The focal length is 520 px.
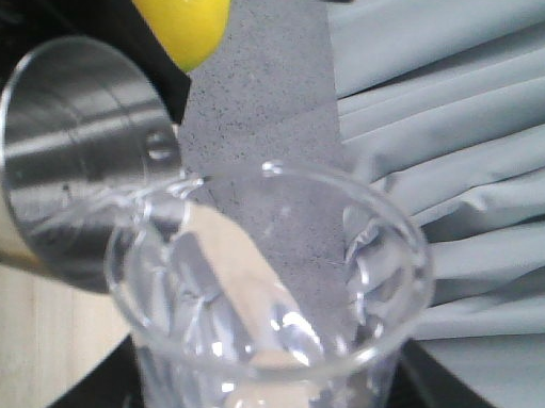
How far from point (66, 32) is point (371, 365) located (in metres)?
0.106

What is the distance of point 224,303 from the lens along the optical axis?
0.118 metres

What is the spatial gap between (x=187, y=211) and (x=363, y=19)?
1.907ft

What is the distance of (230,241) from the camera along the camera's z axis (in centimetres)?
11.6

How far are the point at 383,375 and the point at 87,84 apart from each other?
78mm

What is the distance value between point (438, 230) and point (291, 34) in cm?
25.4

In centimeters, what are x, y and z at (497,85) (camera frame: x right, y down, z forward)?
(22.4, -11.8, 52.7)

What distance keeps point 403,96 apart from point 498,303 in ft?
0.792

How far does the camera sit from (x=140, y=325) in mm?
99

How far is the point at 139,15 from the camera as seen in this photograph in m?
0.144

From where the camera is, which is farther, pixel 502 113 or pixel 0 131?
pixel 502 113

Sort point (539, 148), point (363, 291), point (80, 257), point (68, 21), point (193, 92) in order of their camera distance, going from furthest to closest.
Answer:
point (539, 148) → point (193, 92) → point (363, 291) → point (68, 21) → point (80, 257)

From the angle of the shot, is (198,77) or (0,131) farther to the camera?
(198,77)

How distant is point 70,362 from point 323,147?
39.0 centimetres

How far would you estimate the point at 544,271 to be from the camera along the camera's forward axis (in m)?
0.485

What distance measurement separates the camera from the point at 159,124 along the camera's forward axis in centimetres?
10.9

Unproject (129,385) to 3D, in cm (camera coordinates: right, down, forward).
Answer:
(-2.3, 3.0, 8.5)

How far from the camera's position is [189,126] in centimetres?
36.2

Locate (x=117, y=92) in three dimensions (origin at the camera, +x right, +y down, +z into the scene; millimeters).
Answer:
(-30, -22, 103)

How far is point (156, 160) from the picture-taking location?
0.112 metres

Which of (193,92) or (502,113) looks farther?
(502,113)

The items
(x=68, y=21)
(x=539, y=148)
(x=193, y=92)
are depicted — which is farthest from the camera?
(x=539, y=148)

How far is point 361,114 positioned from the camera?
0.611m
